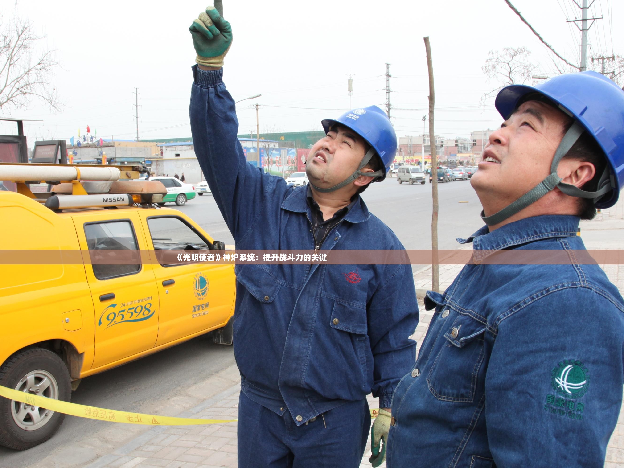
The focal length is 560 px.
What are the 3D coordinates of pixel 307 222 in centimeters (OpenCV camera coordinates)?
(-2, -5, 236)

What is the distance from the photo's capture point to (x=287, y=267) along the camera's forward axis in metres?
2.25

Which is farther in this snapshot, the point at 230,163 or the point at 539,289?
the point at 230,163

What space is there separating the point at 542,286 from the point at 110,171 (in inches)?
187

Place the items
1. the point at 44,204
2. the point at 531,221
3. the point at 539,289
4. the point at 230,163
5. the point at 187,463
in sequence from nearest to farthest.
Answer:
the point at 539,289
the point at 531,221
the point at 230,163
the point at 187,463
the point at 44,204

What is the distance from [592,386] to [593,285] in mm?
201

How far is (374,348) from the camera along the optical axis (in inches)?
93.6

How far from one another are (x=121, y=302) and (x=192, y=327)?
114 cm

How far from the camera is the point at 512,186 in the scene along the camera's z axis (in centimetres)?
151

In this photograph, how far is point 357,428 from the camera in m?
2.23

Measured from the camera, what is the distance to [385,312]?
2.33 meters

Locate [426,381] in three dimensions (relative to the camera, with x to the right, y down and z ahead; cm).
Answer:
(29, 37, 145)

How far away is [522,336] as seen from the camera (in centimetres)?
120

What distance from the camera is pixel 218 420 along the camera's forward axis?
12.6ft

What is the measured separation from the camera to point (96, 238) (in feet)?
16.2

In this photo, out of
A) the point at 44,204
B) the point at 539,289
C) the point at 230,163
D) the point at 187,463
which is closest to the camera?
the point at 539,289

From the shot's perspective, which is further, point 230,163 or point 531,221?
point 230,163

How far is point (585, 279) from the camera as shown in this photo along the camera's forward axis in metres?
1.21

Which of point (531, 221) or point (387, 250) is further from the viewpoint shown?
point (387, 250)

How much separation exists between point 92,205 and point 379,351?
145 inches

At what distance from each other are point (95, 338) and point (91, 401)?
0.85 metres

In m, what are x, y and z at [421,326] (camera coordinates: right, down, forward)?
(1.39, 1.19, 7.40)

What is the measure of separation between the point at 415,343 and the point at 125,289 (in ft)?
11.4
